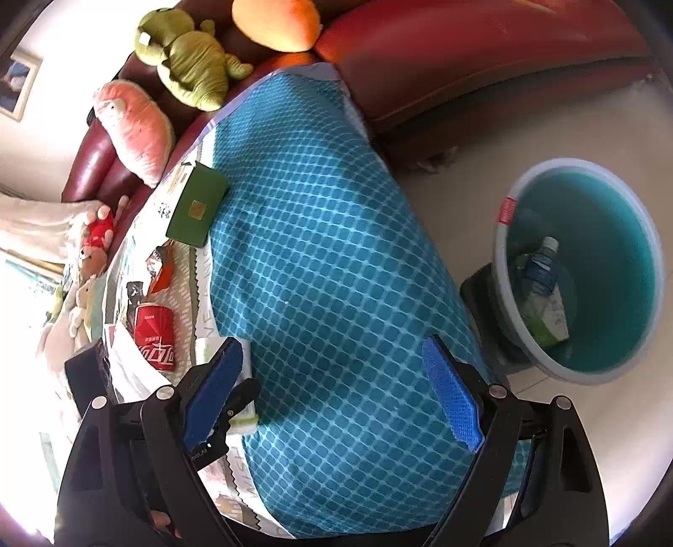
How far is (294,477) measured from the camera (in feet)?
0.56

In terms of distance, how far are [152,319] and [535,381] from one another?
731 millimetres

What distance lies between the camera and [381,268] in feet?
0.62

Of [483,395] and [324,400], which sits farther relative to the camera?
[324,400]

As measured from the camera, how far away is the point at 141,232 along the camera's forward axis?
48.6 centimetres

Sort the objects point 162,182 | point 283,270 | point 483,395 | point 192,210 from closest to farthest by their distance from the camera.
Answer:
1. point 483,395
2. point 283,270
3. point 192,210
4. point 162,182

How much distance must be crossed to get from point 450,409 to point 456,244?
616 mm

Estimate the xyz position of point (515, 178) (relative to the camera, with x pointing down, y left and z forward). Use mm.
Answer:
(-263, -512, 561)

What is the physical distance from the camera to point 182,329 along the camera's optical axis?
0.29 meters

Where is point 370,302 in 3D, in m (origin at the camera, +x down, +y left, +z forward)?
(0.022, -0.027, 0.186)

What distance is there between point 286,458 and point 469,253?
0.60m

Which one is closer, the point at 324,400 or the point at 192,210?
the point at 324,400

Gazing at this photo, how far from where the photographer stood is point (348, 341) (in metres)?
0.18

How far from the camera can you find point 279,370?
0.678 feet

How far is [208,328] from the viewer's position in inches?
10.45

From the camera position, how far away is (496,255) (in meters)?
0.20

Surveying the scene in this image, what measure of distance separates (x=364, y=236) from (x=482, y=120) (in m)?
0.57

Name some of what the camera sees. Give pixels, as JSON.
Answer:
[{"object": "bin", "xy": [589, 273]}]
